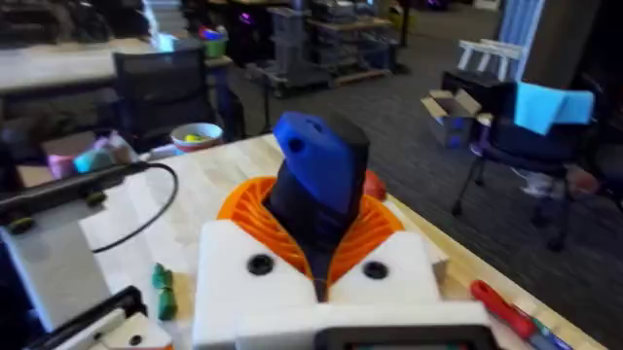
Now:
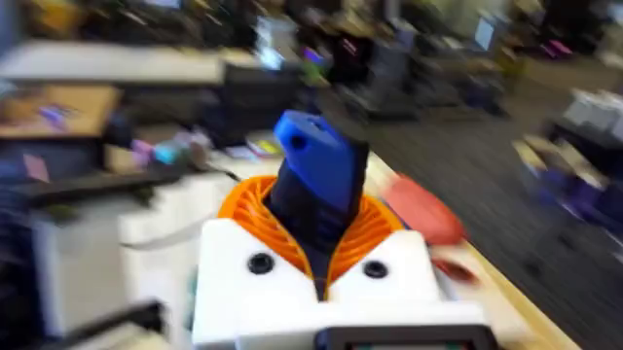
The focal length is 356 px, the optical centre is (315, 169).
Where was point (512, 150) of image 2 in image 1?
[419, 103]
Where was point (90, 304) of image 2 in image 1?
[59, 298]
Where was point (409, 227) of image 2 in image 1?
hidden
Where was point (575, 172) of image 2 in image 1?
[474, 117]
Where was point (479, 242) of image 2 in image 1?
[407, 197]
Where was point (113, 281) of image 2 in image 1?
[75, 275]
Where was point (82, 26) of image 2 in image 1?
out of view
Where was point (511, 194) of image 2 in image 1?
[426, 145]
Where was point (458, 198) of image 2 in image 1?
[381, 157]
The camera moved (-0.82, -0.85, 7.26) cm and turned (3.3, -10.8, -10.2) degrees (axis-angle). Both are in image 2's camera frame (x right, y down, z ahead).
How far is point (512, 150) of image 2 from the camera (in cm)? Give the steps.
Match in image 1: (419, 103)
Lens distortion: small
Without the rotation = (419, 103) rotated by (-3.3, 10.8, 10.2) degrees = (505, 147)
Disparity in x = 505 - 512 = -7 px, too small to triangulate
Depth ≈ 384.5 cm
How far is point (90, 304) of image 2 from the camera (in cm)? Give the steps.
Match in image 1: (59, 298)
Lens distortion: small
Without the rotation = (59, 298) rotated by (-3.3, 10.8, 10.2) degrees = (128, 268)
Disparity in x = 128 - 90 = 38 px
Pixels from centre = 128 - 315 = -187 px
Depth = (focal length * move right - pixels from centre * move ahead) / disparity = (356 * (-0.82) - (-187) * 7.26) / 38 = (-291.92 - (-1357.62)) / 38 = 1065.7 / 38 = 28.0 cm
